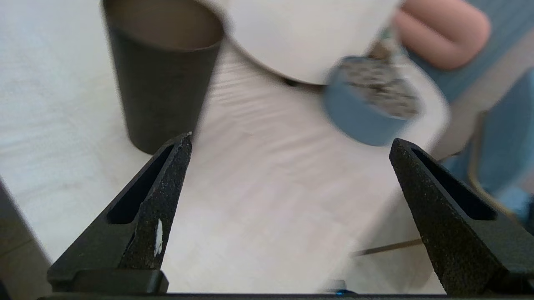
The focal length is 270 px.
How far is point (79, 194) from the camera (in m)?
0.197
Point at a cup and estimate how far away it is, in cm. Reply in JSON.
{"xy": [160, 78], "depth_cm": 17.9}
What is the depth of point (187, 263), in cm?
19.2
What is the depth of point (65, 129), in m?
0.228
